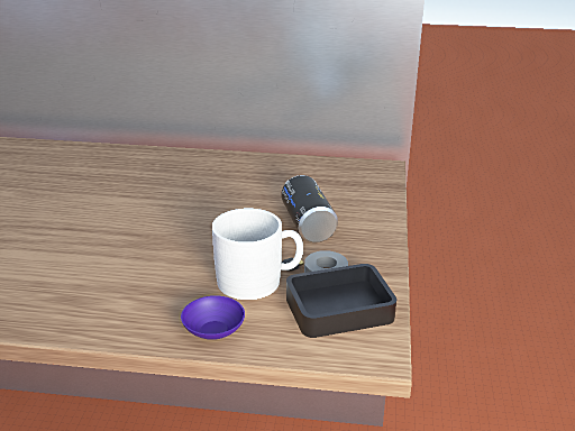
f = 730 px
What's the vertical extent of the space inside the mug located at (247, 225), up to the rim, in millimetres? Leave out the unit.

89

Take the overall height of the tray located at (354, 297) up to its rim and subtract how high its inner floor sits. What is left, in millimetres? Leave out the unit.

26

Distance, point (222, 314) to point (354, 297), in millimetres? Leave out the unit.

188

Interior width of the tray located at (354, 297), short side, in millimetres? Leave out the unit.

91

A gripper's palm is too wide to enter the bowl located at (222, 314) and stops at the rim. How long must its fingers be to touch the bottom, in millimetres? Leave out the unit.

25

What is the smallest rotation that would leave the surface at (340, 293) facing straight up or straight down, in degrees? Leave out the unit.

0

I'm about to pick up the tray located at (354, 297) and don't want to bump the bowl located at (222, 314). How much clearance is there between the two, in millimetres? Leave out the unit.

70

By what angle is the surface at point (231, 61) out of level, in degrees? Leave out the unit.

90

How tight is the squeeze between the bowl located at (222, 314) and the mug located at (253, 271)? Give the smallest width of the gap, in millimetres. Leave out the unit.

33

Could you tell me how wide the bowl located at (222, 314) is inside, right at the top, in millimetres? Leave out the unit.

81

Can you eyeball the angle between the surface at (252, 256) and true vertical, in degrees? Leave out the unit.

0

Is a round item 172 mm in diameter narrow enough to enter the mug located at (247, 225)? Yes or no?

No

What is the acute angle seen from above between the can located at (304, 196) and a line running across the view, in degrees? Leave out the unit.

76

